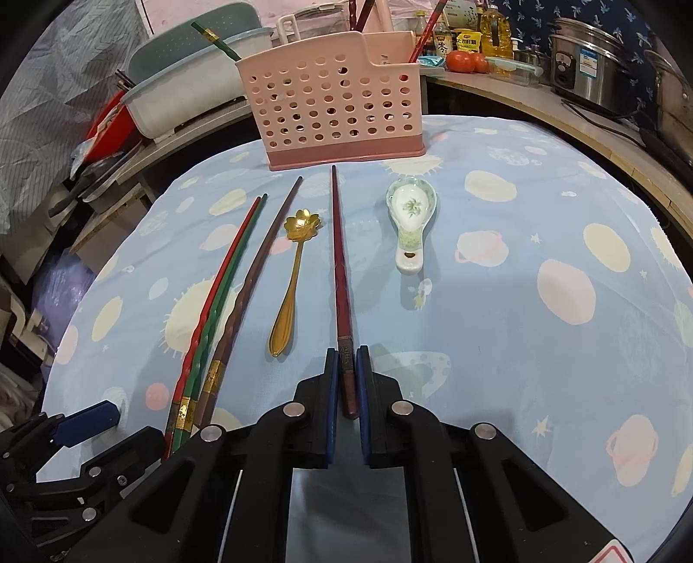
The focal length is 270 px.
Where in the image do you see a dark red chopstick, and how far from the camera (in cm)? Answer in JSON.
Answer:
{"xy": [340, 269], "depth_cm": 16.4}

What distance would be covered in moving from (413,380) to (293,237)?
130 millimetres

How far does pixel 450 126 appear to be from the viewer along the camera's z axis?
0.314 meters

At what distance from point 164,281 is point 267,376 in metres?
0.147

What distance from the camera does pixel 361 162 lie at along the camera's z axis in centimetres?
26.0

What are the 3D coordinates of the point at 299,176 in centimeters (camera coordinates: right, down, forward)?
(-5.3, -12.3, 26.4)

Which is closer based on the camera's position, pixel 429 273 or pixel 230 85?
pixel 429 273

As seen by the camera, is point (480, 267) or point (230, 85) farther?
point (230, 85)

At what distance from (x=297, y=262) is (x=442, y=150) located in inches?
8.40

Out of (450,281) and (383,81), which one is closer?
(450,281)

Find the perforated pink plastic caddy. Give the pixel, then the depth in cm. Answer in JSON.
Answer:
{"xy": [338, 108], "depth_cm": 22.5}

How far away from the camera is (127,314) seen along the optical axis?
0.181 metres

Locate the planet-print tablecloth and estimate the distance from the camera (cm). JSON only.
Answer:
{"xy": [542, 347], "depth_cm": 11.1}

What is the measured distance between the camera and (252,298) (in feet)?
0.541

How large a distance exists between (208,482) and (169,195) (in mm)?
436

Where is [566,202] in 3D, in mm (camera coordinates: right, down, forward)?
(201, -83, 176)

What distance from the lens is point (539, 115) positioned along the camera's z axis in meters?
0.290

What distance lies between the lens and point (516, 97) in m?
0.336

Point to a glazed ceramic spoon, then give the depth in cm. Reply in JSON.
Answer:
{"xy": [409, 221], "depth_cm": 17.8}

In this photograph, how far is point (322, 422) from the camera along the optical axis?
0.240ft

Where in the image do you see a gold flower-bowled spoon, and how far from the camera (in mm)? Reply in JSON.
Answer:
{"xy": [291, 282], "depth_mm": 168}

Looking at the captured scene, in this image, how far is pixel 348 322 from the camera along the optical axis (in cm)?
13.8
